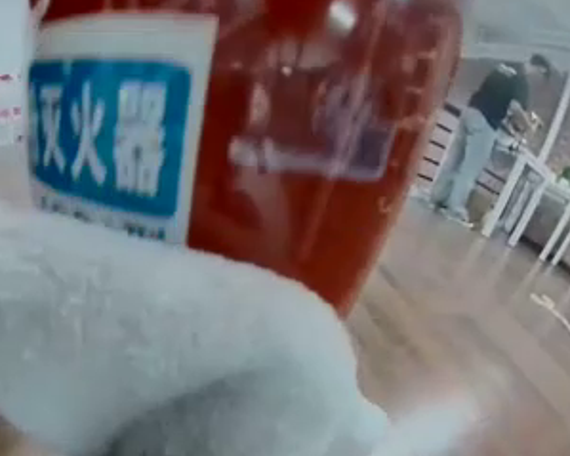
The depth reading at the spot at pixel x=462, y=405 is 417 millimetres.
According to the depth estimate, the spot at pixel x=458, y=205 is 2463 millimetres from the camera.
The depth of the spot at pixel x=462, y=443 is 337 millimetres.
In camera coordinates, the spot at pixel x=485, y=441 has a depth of 347 millimetres.
